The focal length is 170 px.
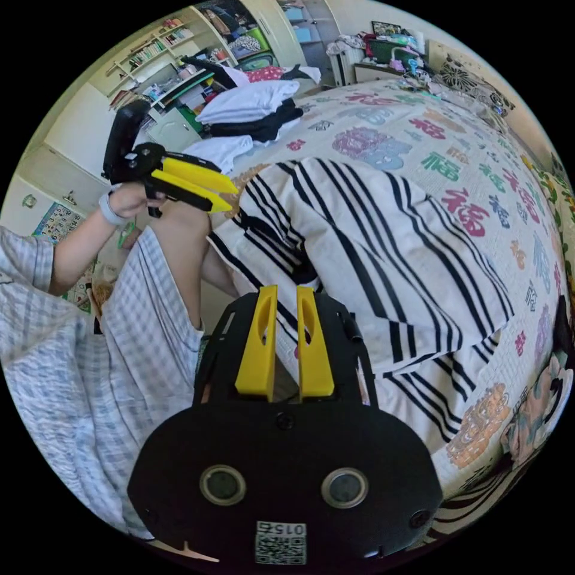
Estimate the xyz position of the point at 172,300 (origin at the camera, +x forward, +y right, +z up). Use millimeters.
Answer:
(262, -211, -16)

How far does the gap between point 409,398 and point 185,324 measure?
0.387m

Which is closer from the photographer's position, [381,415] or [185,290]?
[381,415]

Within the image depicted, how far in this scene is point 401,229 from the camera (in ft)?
0.723

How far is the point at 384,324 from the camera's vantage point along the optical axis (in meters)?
0.201

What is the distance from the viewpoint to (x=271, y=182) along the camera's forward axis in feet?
1.009

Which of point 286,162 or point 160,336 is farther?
point 286,162

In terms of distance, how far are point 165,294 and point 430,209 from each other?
49.2 centimetres

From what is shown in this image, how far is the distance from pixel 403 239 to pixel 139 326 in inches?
16.72

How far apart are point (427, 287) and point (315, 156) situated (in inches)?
13.69

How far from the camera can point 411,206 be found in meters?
0.220

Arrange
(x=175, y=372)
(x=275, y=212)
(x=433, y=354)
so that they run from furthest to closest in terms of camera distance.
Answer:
1. (x=275, y=212)
2. (x=175, y=372)
3. (x=433, y=354)

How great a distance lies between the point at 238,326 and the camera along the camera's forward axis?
0.084 metres

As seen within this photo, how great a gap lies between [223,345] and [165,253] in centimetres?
32.1

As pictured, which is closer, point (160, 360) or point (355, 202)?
point (160, 360)

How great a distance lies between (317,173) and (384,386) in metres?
0.373

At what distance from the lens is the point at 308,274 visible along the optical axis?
0.245 m

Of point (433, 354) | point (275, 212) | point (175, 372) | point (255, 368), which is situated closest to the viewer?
point (255, 368)

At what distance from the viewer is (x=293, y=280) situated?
25.4 cm

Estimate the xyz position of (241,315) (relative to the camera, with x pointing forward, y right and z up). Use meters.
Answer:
(0.091, -0.027, -0.013)

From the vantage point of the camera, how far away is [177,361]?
22.5 centimetres

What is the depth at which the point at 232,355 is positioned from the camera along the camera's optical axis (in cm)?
7.0

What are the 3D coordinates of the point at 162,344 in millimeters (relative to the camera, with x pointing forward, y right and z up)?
(211, -198, -82)
